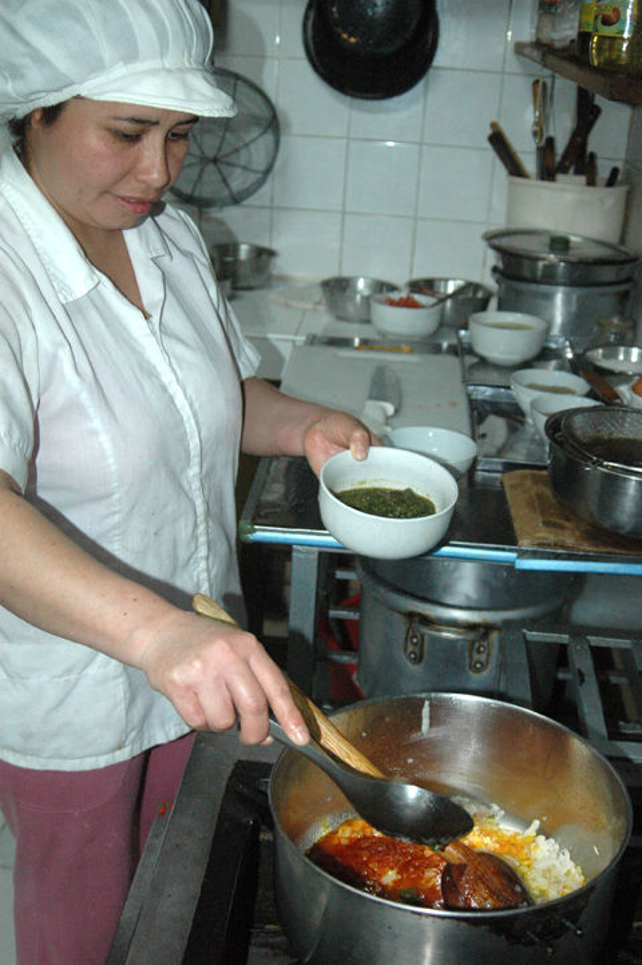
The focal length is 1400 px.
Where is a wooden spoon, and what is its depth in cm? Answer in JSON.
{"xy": [364, 775], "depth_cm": 123.4}
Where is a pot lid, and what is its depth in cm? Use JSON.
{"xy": [558, 247], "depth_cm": 234.8}
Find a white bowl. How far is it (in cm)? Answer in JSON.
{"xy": [384, 527], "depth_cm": 153.2}
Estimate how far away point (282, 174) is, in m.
2.689
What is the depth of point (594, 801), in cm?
126.0
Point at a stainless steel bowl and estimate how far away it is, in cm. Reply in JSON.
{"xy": [458, 301], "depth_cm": 254.1}
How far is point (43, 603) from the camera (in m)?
1.258
